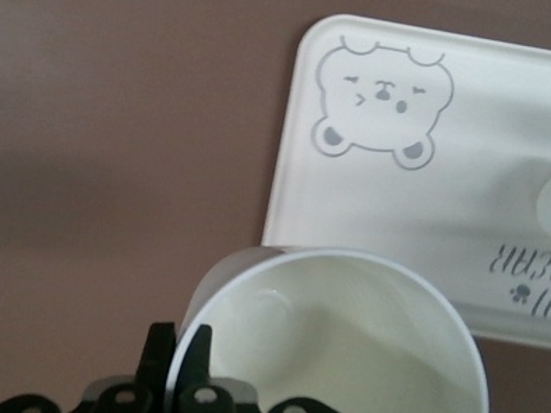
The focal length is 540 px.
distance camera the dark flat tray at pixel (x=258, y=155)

not in frame

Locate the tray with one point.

(x=487, y=137)

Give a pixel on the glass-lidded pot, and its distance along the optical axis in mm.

no glass-lidded pot in view

